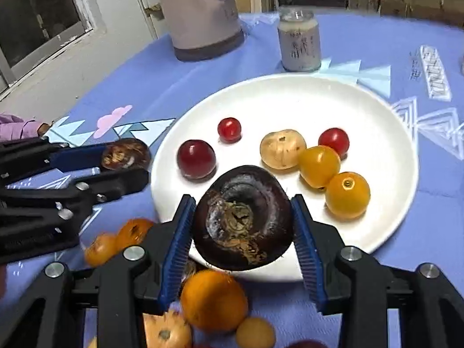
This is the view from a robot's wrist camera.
Is the orange at (214, 301) to the left or right of the cloth at (10, 129) in the image? -> right
Moving the orange at (214, 301) so it sits at the chestnut at (241, 227): farther from the camera, or closer to the camera? -> closer
Look at the chestnut at (241, 227). Is the cloth at (10, 129) closer to the camera than that, or farther? -> farther
In camera depth, does carrying the white oval plate at (308, 104) to the cloth at (10, 129) take it farther from the lens or closer to the lens? -> farther
Judging by the image, which way, down or up, should the chestnut at (241, 227) go to reach the cloth at (10, 129)? -> up
In the picture, would the white oval plate at (308, 104) be moved right or left to get to the orange at (214, 301)? -> left
